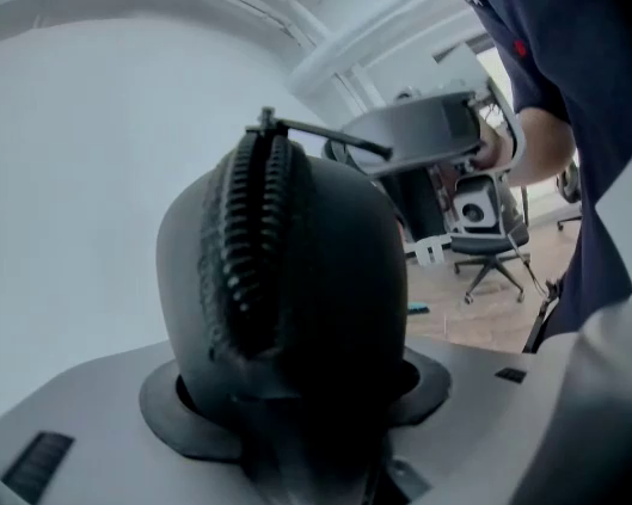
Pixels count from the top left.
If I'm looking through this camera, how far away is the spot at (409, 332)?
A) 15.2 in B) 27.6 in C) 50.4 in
C
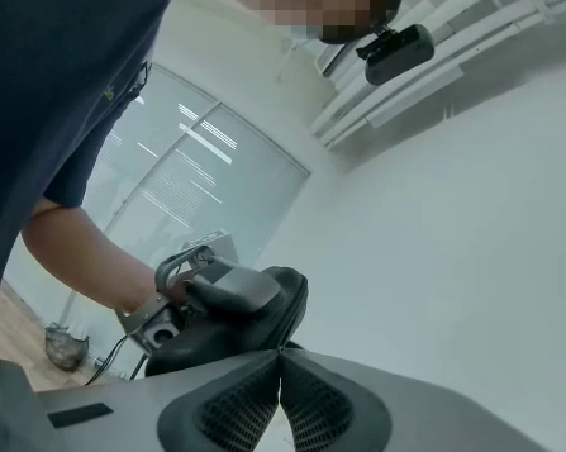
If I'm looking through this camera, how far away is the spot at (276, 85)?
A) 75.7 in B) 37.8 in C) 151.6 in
A
